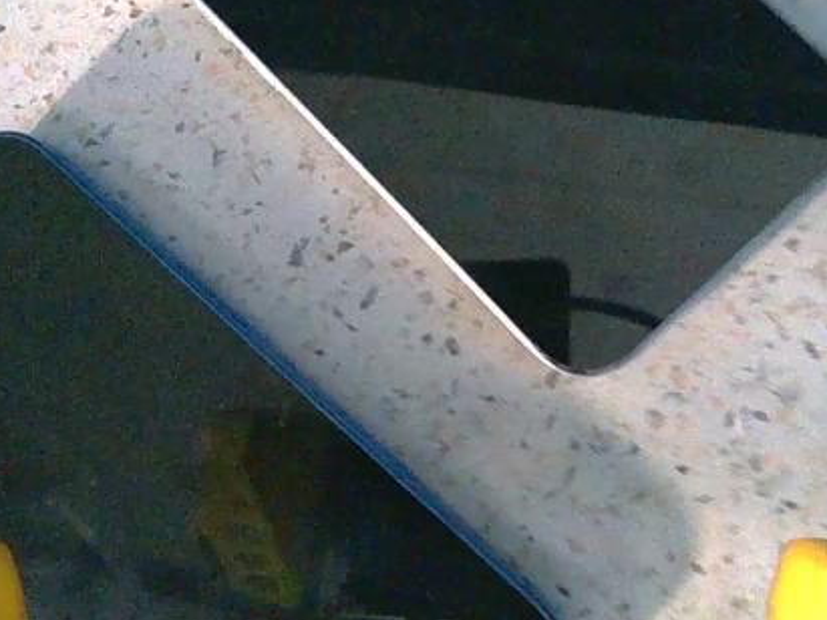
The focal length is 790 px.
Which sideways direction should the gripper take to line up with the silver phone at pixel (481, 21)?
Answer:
Right
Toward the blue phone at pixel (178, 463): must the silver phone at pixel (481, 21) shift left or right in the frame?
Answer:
Left
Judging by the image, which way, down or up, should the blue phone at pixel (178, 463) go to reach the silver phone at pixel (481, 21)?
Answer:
Up
